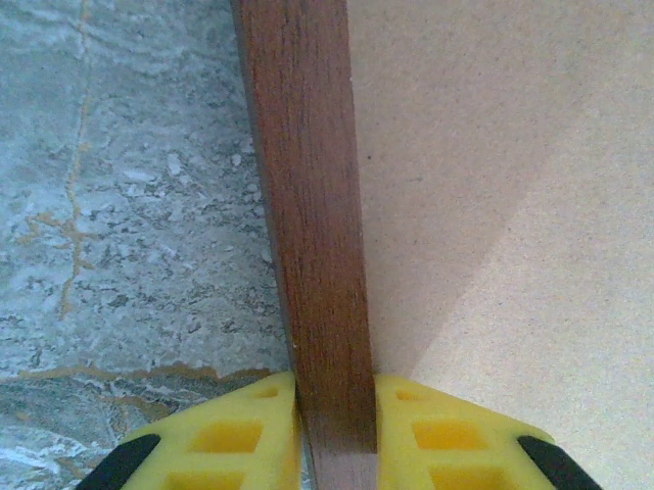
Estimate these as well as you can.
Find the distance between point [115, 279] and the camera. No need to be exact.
8 cm or so.
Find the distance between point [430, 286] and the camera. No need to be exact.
9 cm or so.
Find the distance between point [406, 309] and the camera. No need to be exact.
9 cm or so.
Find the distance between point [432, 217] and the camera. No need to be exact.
9 cm or so.
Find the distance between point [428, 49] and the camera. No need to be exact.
8 cm or so.
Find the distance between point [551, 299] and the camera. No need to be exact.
10 cm or so.
